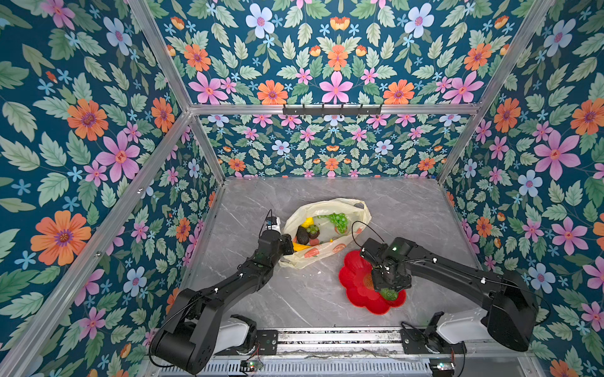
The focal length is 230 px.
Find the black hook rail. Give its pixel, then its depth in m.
(323, 111), 0.939 m
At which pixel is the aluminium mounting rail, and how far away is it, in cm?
(294, 353), 73.7 cm
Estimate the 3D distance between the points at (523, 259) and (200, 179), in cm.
132.6
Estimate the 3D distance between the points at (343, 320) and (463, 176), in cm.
85.5
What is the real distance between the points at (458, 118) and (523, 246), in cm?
56.5
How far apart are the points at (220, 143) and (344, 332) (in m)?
0.96
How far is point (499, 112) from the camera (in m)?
0.88
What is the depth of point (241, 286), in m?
0.56
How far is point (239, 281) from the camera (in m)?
0.56
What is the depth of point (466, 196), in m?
1.07
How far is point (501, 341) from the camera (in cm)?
45.9
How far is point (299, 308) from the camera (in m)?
0.83
